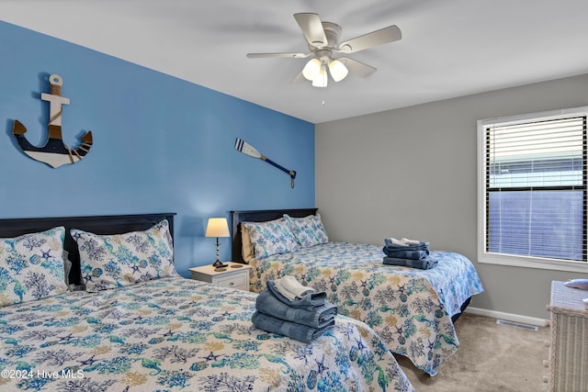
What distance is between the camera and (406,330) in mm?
2496

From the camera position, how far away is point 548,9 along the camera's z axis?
204 centimetres

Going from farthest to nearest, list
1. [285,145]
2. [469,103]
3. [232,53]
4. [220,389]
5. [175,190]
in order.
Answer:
[285,145], [469,103], [175,190], [232,53], [220,389]

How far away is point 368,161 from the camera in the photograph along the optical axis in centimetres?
454

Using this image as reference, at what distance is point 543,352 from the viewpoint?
8.93 feet

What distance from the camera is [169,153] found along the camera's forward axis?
3.12 metres

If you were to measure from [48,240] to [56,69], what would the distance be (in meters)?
1.28

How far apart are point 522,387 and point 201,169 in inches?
129

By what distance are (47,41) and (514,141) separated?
446 centimetres

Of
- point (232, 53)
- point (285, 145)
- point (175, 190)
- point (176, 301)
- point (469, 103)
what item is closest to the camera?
point (176, 301)

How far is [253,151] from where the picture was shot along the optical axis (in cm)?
398

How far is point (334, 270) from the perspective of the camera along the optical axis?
2.98 metres

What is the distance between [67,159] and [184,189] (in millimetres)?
1038

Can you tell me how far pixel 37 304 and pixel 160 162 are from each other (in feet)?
4.97

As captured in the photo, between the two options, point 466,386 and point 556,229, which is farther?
point 556,229

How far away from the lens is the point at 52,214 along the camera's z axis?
92.7 inches

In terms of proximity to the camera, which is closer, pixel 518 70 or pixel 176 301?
pixel 176 301

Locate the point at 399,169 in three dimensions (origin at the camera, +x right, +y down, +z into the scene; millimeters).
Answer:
(1399, -354, 4258)

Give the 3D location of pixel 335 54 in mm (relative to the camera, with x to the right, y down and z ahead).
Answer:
(337, -1142, 2584)

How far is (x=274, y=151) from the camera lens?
433cm

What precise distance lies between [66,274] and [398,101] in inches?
149

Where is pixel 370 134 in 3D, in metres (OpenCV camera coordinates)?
(1.08, -0.87, 4.51)
